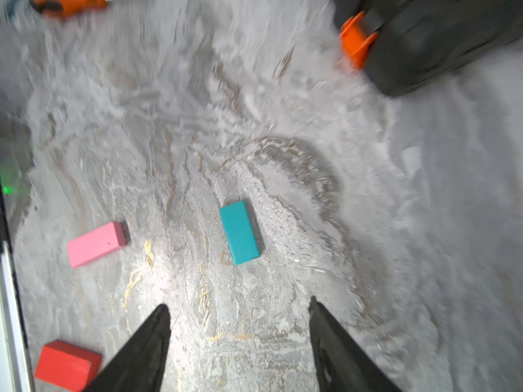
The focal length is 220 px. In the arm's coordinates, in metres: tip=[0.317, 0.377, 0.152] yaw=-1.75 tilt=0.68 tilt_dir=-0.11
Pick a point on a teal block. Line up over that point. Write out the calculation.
Teal block: pixel (239, 232)
Where the gripper would land: (250, 271)
Offset right in the image ≈ -0.011 m
Offset up in the image ≈ 0.039 m
Image right, in the arm's axes = (cos(yaw), sin(yaw)) = (cos(-1.75), sin(-1.75)) = (-0.178, -0.984)
Image up, in the arm's axes = (-sin(yaw), cos(yaw)) = (0.984, -0.178)
Move = offset right × image right + offset up × image up = -0.011 × (-0.178, -0.984) + 0.039 × (0.984, -0.178) = (0.040, 0.004) m
New position = tip + move = (0.317, 0.377) + (0.040, 0.004) = (0.357, 0.381) m
Distance to move = √(0.040² + 0.004²) = 0.040 m
Lined up to begin with (within 0.02 m)? 0.040 ≥ 0.02, so no
